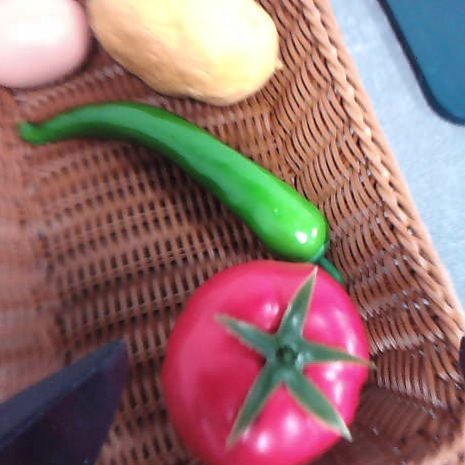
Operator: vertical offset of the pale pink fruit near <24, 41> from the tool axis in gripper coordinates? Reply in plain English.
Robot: Shift 0.084 meters up.
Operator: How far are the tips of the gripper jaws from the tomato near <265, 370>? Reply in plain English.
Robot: Approximately 0.035 meters.
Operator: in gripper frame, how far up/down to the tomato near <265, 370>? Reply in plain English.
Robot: Move 0.024 meters down.
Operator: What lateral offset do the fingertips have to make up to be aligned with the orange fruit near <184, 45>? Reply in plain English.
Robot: From here, 0.051 meters to the left.
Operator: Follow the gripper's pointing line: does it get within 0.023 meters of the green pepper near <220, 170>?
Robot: No.
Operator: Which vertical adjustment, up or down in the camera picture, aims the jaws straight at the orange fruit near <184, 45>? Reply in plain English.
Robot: Up.
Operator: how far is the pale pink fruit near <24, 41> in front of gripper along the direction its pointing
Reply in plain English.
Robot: Looks like 0.126 meters.
